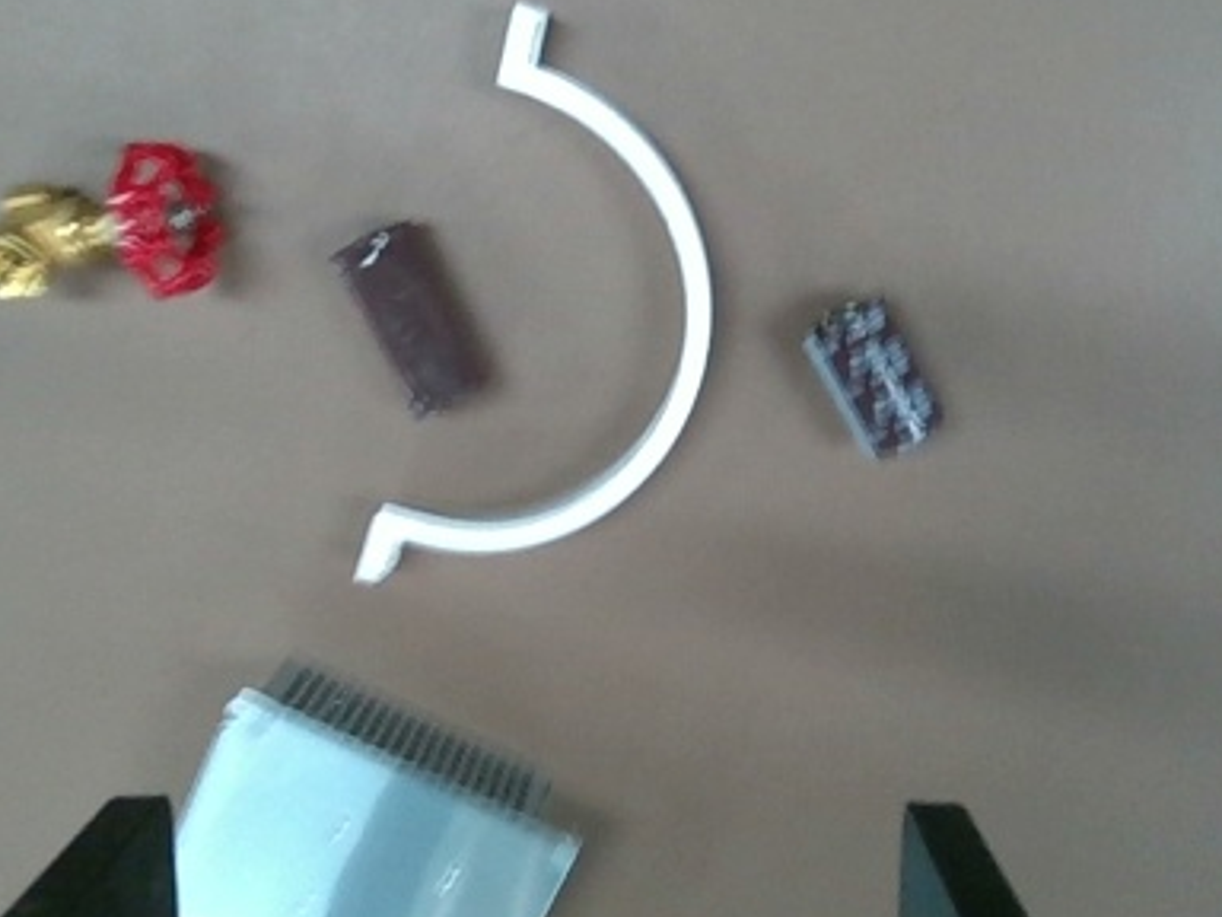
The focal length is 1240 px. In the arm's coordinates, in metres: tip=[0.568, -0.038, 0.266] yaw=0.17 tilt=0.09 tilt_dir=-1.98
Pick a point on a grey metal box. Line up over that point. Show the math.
Grey metal box: at (386, 870)
Spot straight below the gripper: (623, 458)
Gap right in the picture ~ -0.084 m
Gap up in the picture ~ -0.142 m
Picture right, in the arm's axes = (cos(yaw), sin(yaw)) = (cos(0.17), sin(0.17)) = (0.986, 0.169)
Picture up, in the arm's axes = (-sin(yaw), cos(yaw)) = (-0.169, 0.986)
Move = gap right * picture right + gap up * picture up = -0.084 * (0.986, 0.169) + (-0.142) * (-0.169, 0.986) = (-0.059, -0.154) m
Target = tip + move = (0.568, -0.038) + (-0.059, -0.154) = (0.509, -0.192) m
Distance to move = sqrt((-0.059)**2 + (-0.154)**2) = 0.165 m
Lined up before moving (within 0.02 m)? 0.165 >= 0.02, so no
